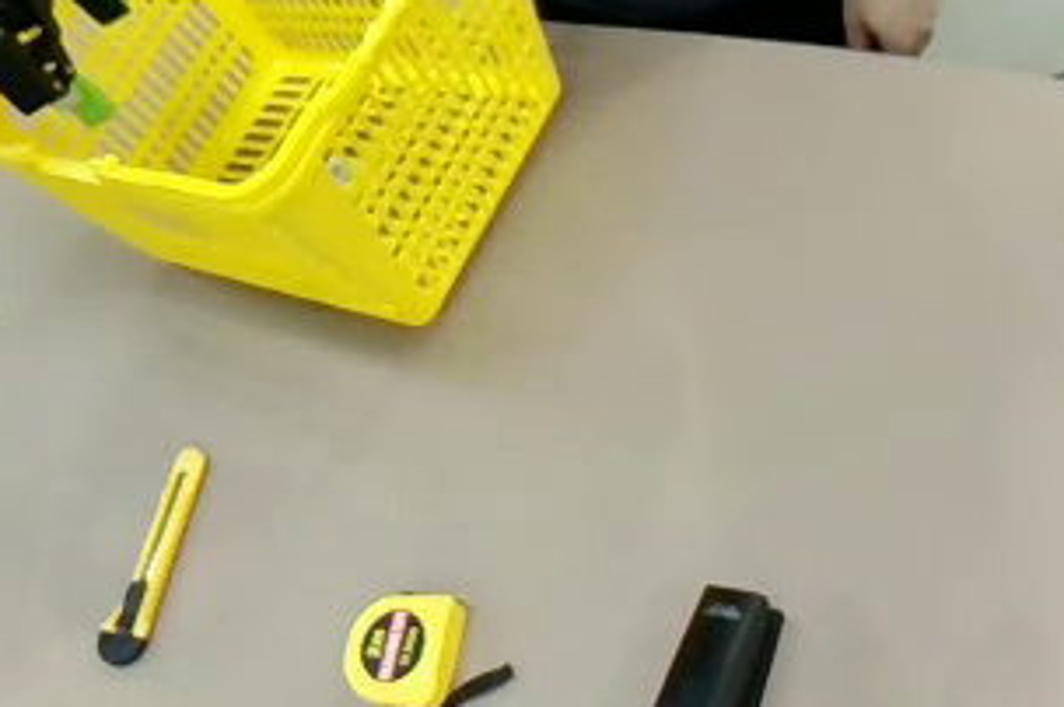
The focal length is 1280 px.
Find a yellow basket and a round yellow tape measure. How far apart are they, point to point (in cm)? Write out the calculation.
Yellow basket: at (358, 176), depth ≈ 65.3 cm
Round yellow tape measure: at (407, 642), depth ≈ 63.8 cm
Difference in the image plane ≈ 24.0 cm
Depth difference = 65.3 − 63.8 = 1.5 cm
Total distance = √(difference in the image plane² + depth difference²) = √(24.0² + 1.5²) = 24.0 cm
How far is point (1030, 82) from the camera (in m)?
0.635
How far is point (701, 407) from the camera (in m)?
0.644
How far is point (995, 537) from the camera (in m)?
0.534
